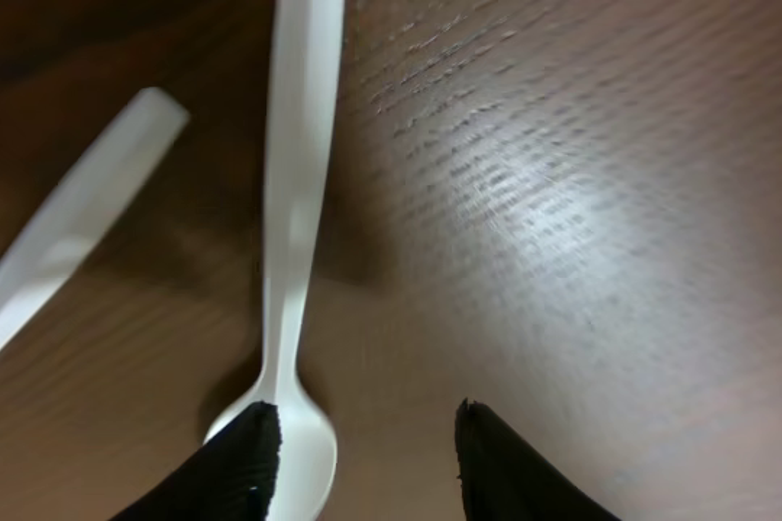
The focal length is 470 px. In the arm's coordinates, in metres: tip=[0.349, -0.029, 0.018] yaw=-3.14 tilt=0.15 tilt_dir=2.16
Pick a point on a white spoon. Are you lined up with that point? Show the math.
White spoon: at (299, 80)
Where the gripper would land: (349, 330)
Error right in the picture ≈ -0.009 m
Error up in the picture ≈ 0.062 m
Picture right, in the arm's axes = (cos(yaw), sin(yaw)) = (cos(-3.14), sin(-3.14)) = (-1.000, -0.002)
Picture up, in the arm's axes = (-sin(yaw), cos(yaw)) = (0.002, -1.000)
Move = error right * picture right + error up * picture up = -0.009 * (-1.000, -0.002) + 0.062 * (0.002, -1.000) = (0.009, -0.062) m
Target = tip + move = (0.349, -0.029) + (0.009, -0.062) = (0.358, -0.091) m
Length of the move = sqrt(0.009^2 + (-0.062)^2) = 0.063 m
Lined up (within 0.02 m)? 0.063 >= 0.02, so no
